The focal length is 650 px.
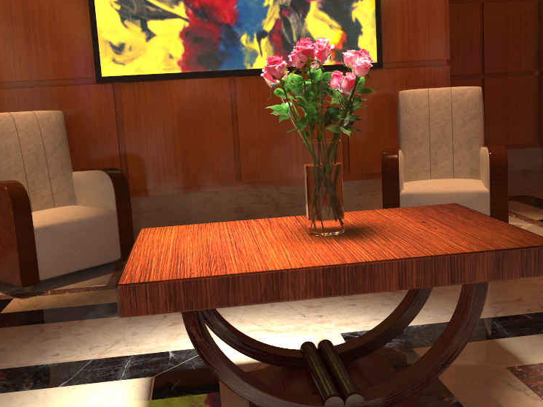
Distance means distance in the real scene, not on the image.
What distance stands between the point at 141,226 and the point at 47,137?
1.00 m

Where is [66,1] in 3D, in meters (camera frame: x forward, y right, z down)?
(4.36, -1.37, -1.36)

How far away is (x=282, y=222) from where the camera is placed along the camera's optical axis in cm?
225

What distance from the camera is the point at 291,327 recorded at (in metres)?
2.74

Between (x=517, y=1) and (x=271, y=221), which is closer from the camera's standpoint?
(x=271, y=221)

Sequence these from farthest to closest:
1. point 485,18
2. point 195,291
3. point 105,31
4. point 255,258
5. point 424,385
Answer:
point 485,18
point 105,31
point 424,385
point 255,258
point 195,291

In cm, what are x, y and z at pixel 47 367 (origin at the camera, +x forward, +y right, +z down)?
(248, -85, 62)

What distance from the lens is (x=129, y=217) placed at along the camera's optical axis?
3.95 metres

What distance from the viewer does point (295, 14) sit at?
4.48m

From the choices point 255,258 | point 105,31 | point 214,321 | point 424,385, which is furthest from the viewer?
point 105,31

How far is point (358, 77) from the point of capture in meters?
1.81

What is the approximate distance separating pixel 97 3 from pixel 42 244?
1.74 meters

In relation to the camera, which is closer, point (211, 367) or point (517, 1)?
point (211, 367)

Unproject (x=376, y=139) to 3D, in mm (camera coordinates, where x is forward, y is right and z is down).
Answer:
(4750, 773, -471)

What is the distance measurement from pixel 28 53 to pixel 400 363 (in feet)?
11.0

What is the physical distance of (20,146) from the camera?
3.86 meters

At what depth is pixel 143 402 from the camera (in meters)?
2.14

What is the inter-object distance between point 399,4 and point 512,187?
93.9 inches

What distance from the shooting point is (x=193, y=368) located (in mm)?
2388

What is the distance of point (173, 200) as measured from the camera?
4.68m

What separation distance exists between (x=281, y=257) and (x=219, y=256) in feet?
0.58

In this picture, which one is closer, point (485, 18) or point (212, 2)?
point (212, 2)

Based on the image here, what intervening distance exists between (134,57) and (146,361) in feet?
8.31
